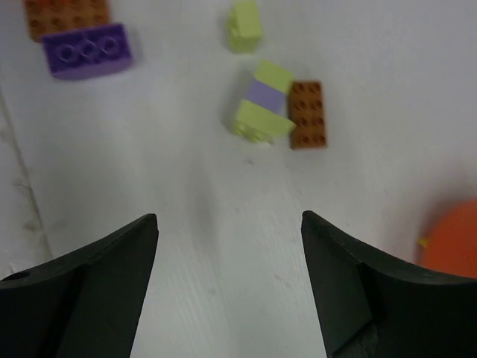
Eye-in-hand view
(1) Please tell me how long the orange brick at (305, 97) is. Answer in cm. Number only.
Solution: 6.2
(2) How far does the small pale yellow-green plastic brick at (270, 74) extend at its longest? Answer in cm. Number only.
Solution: 3.0
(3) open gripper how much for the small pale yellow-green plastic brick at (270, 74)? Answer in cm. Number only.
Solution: 1.9
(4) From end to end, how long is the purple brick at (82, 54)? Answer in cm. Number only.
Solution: 6.2
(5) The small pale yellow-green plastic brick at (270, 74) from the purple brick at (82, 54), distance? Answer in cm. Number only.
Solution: 15.0
